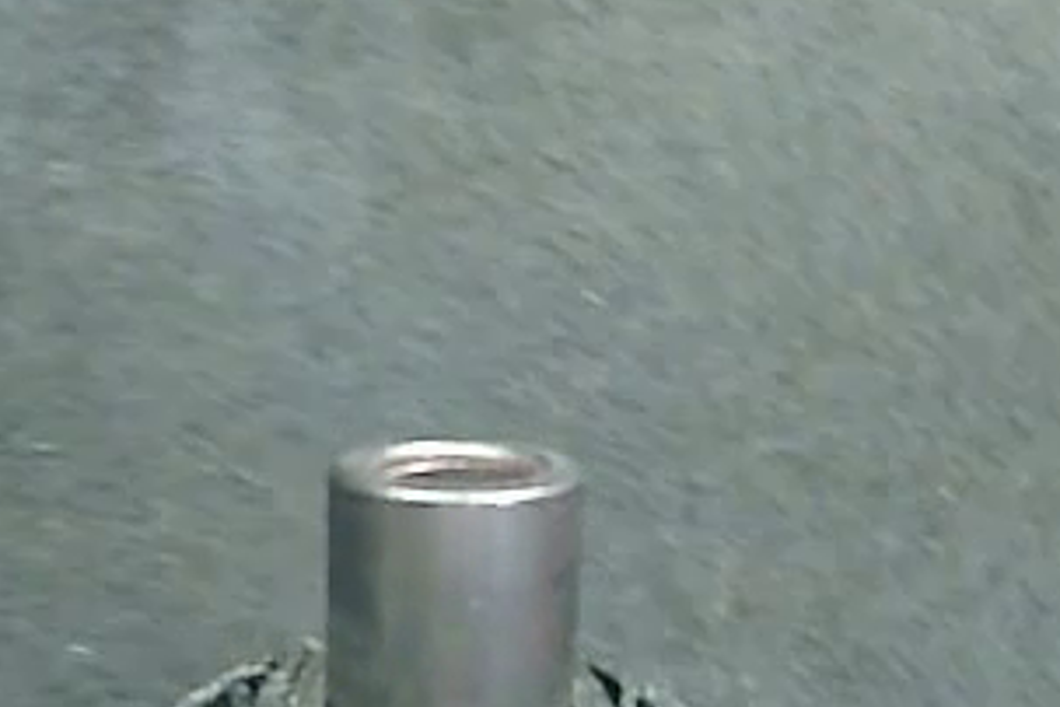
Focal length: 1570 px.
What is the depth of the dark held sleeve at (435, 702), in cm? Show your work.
Physical size ~ 1.8 cm
Edges: (331, 700), (569, 706)
Size in pixels = sqrt((569 - 331)**2 + (706 - 700)**2) = 238 px
Depth = focal length * physical size / size in pixels = 1570 * 1.8 / 238 = 11.9 cm
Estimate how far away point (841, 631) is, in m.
0.176
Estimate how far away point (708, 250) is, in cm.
18.3
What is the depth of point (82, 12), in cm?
16.8
